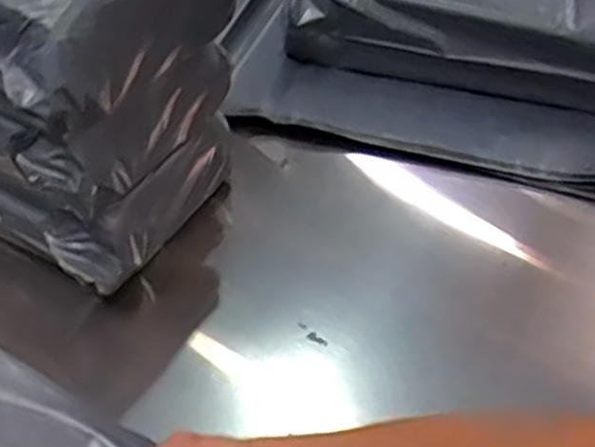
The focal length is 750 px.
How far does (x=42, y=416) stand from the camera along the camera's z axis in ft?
2.114

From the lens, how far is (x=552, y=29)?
0.960m

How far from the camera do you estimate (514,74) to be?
0.992 metres

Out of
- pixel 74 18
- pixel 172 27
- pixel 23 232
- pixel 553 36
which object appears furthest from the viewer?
pixel 553 36

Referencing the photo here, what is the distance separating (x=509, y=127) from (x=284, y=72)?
0.318 meters

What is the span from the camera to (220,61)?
770mm

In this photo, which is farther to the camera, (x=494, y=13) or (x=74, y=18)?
(x=494, y=13)

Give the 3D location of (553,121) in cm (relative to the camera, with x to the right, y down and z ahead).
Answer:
(33.2, -13.4, 101.0)

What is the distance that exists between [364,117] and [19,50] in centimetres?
60.9

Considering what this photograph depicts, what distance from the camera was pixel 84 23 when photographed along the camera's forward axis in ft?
1.807

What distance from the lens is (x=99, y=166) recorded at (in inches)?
25.65

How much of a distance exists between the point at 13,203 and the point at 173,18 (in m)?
0.244

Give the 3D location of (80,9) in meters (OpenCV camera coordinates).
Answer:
(-0.162, -0.159, 0.547)

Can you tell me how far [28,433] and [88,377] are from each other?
0.773 feet

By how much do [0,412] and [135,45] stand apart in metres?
0.340

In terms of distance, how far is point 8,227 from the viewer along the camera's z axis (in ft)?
2.512

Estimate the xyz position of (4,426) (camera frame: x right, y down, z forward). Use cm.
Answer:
(-25.5, 17.6, 64.2)

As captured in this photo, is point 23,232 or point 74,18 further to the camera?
point 23,232

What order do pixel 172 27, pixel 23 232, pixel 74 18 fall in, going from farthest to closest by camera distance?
pixel 23 232 → pixel 172 27 → pixel 74 18

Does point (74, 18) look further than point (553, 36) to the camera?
No

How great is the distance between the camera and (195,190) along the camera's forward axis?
821 mm

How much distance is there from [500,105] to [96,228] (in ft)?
1.911

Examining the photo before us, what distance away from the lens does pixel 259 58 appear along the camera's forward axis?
107.9 cm
